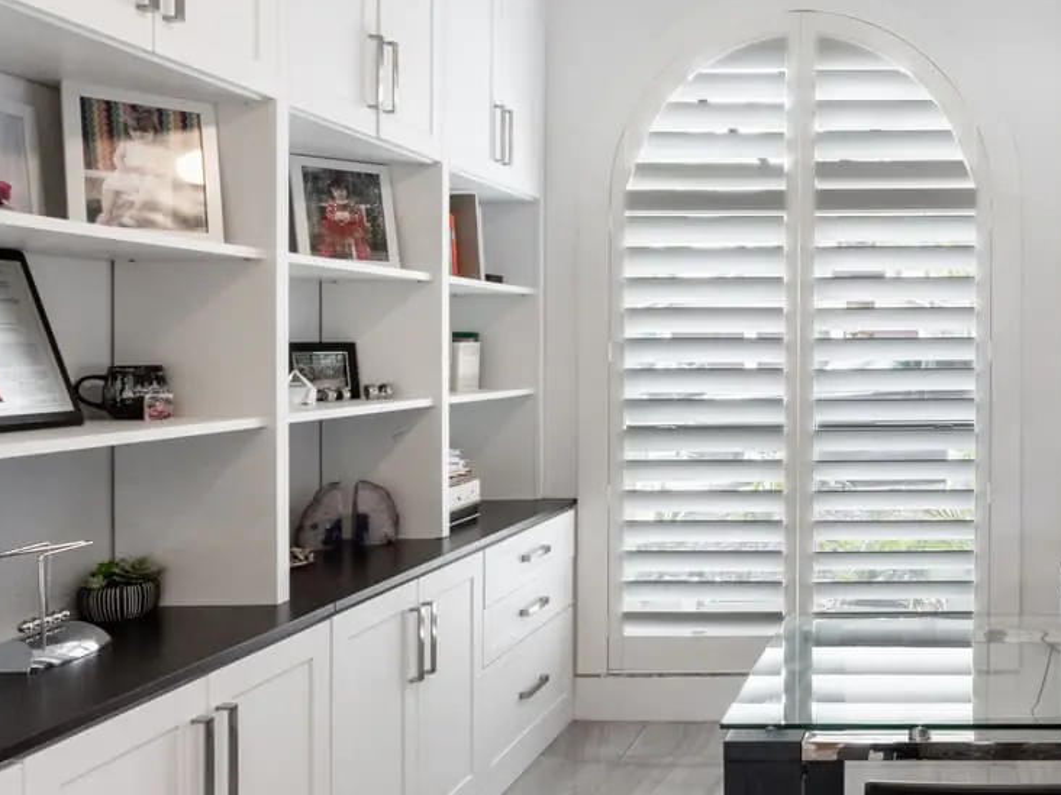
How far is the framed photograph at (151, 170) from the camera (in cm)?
256.6
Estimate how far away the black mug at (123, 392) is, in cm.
264.1
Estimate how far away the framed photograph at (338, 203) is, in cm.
344.5
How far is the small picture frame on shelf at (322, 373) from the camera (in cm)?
352.9
